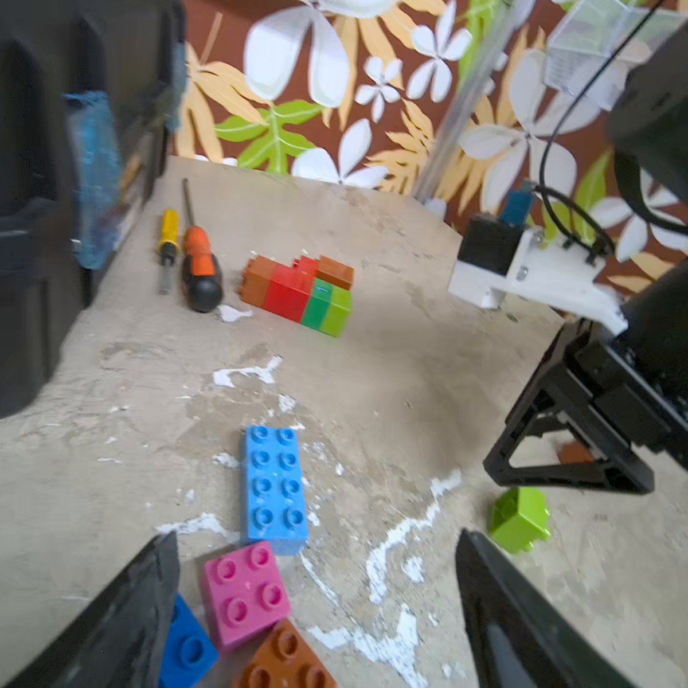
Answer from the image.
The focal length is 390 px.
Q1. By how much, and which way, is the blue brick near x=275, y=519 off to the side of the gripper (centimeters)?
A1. 2.4 centimeters to the left

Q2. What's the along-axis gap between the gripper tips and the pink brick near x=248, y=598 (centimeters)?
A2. 3.9 centimeters

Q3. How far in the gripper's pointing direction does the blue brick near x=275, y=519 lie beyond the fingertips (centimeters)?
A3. 7.3 centimeters

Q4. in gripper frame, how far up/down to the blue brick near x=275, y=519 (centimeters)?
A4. 7.7 centimeters down

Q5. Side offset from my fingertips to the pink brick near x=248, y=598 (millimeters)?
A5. 32 millimeters to the left

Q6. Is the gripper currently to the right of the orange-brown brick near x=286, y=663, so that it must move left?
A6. yes

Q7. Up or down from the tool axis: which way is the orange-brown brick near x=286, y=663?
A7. down

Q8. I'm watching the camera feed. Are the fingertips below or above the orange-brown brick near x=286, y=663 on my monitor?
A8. above

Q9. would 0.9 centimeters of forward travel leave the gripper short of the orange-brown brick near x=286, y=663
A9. yes

